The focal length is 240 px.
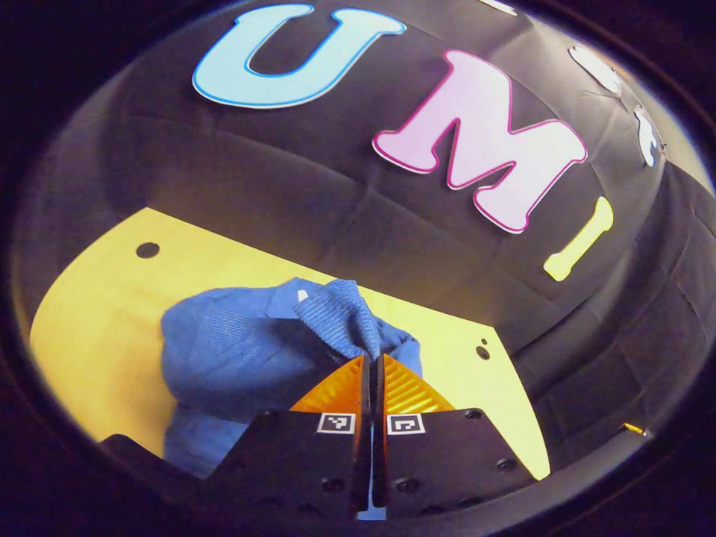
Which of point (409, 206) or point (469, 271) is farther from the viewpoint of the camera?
point (469, 271)

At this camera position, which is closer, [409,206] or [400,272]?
[409,206]

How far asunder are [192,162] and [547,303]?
103.2cm

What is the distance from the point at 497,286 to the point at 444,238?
0.761 ft

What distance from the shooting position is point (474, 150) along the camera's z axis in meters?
0.332

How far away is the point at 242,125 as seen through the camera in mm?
315

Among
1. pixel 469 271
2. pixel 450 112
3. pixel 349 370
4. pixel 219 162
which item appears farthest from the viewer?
pixel 469 271

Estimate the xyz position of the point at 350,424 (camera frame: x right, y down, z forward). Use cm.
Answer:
(-0.4, 6.1, 6.6)

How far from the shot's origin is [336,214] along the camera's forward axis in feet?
1.452

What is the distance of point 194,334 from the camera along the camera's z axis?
0.258 metres

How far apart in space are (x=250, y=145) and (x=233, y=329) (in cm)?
35.3

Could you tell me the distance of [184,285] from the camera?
1.121 feet

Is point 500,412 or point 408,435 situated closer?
point 408,435

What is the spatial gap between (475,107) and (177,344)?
1.999ft

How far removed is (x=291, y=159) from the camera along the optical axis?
369mm

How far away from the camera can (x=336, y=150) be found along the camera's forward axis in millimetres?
361

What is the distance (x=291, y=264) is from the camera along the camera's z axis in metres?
0.527

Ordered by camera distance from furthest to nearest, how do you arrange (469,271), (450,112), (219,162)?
(469,271), (219,162), (450,112)

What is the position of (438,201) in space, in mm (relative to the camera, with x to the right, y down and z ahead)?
(147, -142, 408)

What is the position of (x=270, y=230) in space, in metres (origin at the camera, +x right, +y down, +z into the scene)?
(-0.184, -0.092, 0.471)

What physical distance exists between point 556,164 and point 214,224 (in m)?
0.747

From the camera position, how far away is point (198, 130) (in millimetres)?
304

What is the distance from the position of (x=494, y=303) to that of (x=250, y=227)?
0.650 meters
